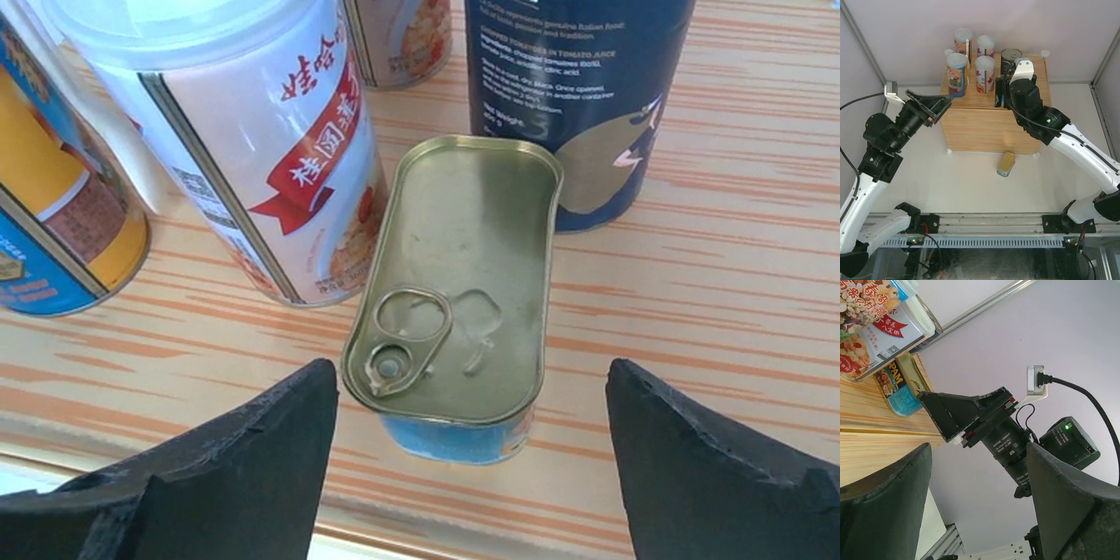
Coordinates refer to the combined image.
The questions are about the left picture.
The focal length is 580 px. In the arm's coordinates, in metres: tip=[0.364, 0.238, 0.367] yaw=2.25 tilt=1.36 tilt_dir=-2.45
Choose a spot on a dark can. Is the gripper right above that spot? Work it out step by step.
Dark can: pixel (584, 70)
Spot straight below the gripper: (470, 375)
Error right in the picture ≈ 0.035 m
Error up in the picture ≈ 0.083 m
Picture right, in the arm's axes = (cos(yaw), sin(yaw)) = (cos(2.25), sin(2.25)) = (-0.628, 0.778)
Picture up, in the arm's axes = (-sin(yaw), cos(yaw)) = (-0.778, -0.628)
Move = error right × picture right + error up × picture up = 0.035 × (-0.628, 0.778) + 0.083 × (-0.778, -0.628) = (-0.087, -0.025) m
Goal = tip + move = (0.364, 0.238) + (-0.087, -0.025) = (0.277, 0.213) m
Length of the move = √((-0.087)² + (-0.025)²) = 0.091 m
Lined up (within 0.02 m)? 0.091 ≥ 0.02, so no
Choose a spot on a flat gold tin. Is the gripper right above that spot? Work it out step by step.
Flat gold tin: pixel (458, 289)
Spot straight below the gripper: (470, 375)
Error right in the picture ≈ -0.004 m
Error up in the picture ≈ 0.027 m
Picture right, in the arm's axes = (cos(yaw), sin(yaw)) = (cos(2.25), sin(2.25)) = (-0.628, 0.778)
Picture up, in the arm's axes = (-sin(yaw), cos(yaw)) = (-0.778, -0.628)
Move = error right × picture right + error up × picture up = -0.004 × (-0.628, 0.778) + 0.027 × (-0.778, -0.628) = (-0.018, -0.020) m
Goal = tip + move = (0.364, 0.238) + (-0.018, -0.020) = (0.346, 0.218) m
Length of the move = √((-0.018)² + (-0.020)²) = 0.027 m
Lined up (within 0.02 m)? 0.027 ≥ 0.02, so no
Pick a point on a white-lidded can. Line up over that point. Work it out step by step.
White-lidded can: pixel (236, 114)
Spot straight below the gripper: (470, 375)
Error right in the picture ≈ -0.053 m
Error up in the picture ≈ 0.052 m
Picture right, in the arm's axes = (cos(yaw), sin(yaw)) = (cos(2.25), sin(2.25)) = (-0.628, 0.778)
Picture up, in the arm's axes = (-sin(yaw), cos(yaw)) = (-0.778, -0.628)
Move = error right × picture right + error up × picture up = -0.053 × (-0.628, 0.778) + 0.052 × (-0.778, -0.628) = (-0.007, -0.074) m
Goal = tip + move = (0.364, 0.238) + (-0.007, -0.074) = (0.357, 0.164) m
Length of the move = √((-0.007)² + (-0.074)²) = 0.074 m
Lined up before the move (within 0.02 m)? 0.074 ≥ 0.02, so no
